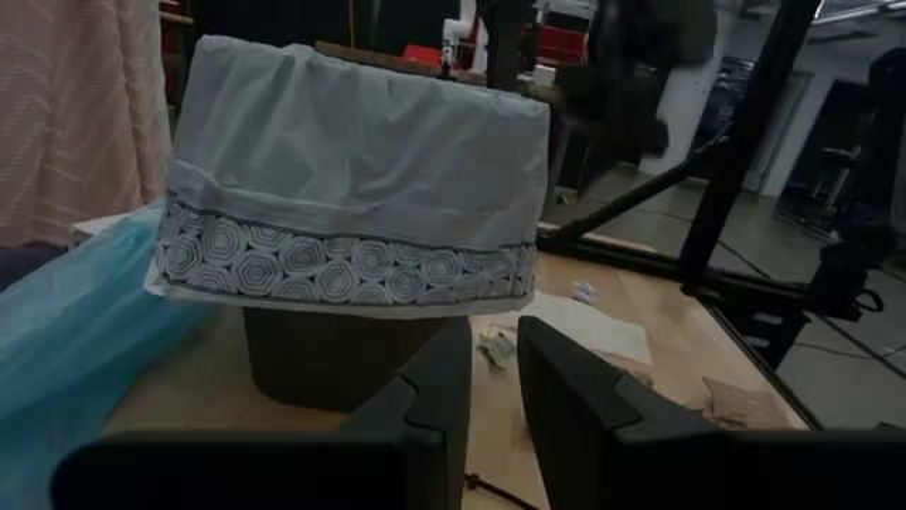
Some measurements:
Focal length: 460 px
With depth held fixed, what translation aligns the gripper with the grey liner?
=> 62 mm to the left and 25 mm up.
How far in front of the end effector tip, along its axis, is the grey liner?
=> 139 mm.
